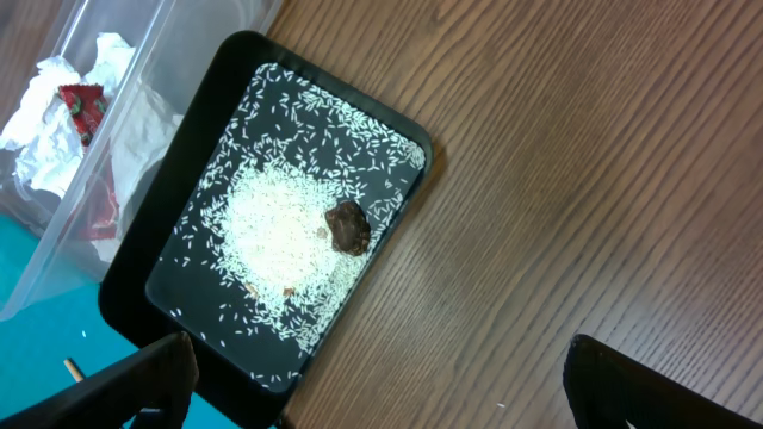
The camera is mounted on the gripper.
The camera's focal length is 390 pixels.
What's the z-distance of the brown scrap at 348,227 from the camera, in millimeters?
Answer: 303 millimeters or so.
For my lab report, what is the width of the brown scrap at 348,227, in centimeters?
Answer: The brown scrap at 348,227: about 3.1 centimeters.
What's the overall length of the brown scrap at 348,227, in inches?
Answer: It comes to about 1.7 inches.
